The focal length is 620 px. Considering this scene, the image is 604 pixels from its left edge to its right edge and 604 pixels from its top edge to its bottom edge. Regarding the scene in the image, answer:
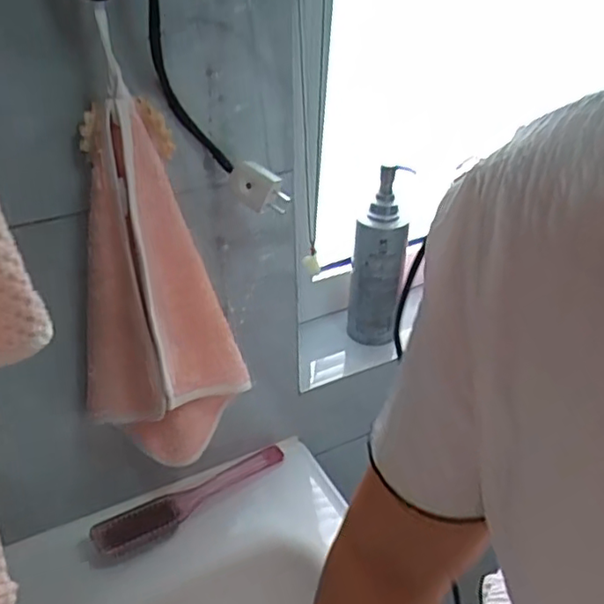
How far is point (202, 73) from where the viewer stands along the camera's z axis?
52.4 cm

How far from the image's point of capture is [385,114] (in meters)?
0.960

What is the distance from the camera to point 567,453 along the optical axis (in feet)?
0.895

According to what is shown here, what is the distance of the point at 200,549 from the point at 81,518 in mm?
139

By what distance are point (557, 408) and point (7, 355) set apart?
236 millimetres

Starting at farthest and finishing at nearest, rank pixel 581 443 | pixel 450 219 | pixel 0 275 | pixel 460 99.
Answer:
pixel 460 99
pixel 450 219
pixel 581 443
pixel 0 275

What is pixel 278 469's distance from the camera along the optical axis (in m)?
0.764

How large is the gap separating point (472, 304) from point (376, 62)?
26.80 inches

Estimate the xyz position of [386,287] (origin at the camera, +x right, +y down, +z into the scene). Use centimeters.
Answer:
(10.7, -1.9, 79.1)

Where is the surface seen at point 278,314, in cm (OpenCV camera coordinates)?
(-2.6, 1.4, 69.3)

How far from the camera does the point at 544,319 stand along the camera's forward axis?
26.5 cm

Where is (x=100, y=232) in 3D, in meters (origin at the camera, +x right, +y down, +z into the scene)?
(-0.166, -0.057, 0.511)

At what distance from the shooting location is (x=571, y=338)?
0.259 metres

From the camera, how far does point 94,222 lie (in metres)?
0.508

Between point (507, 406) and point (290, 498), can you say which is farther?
point (290, 498)

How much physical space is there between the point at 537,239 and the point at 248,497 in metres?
0.557

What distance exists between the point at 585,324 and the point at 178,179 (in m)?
0.390

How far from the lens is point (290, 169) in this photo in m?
0.624

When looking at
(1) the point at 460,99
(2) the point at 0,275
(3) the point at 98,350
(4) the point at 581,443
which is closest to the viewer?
(2) the point at 0,275

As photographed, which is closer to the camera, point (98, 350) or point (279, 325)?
point (98, 350)

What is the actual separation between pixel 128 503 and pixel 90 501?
4.3 centimetres

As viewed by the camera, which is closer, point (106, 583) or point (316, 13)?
point (316, 13)

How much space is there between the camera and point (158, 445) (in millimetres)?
633
